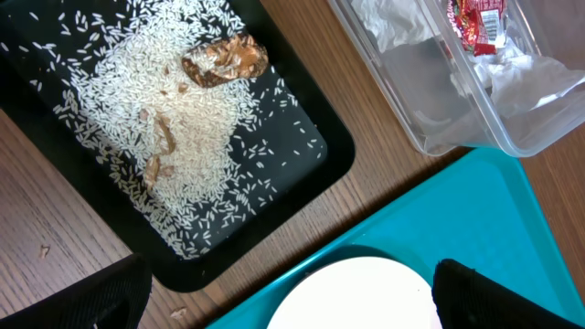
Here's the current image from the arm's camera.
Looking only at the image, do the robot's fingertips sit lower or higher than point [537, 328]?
Higher.
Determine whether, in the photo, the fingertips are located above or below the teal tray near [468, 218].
Below.
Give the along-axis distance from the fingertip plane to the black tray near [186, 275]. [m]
About 0.106 m.
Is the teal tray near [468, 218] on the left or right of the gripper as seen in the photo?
Right.
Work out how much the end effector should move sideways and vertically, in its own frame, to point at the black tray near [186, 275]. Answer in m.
Left by 0.088 m and down by 0.114 m.
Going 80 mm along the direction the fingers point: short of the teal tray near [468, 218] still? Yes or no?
Yes.
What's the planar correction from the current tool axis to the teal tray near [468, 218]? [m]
Right by 0.189 m and down by 0.119 m.
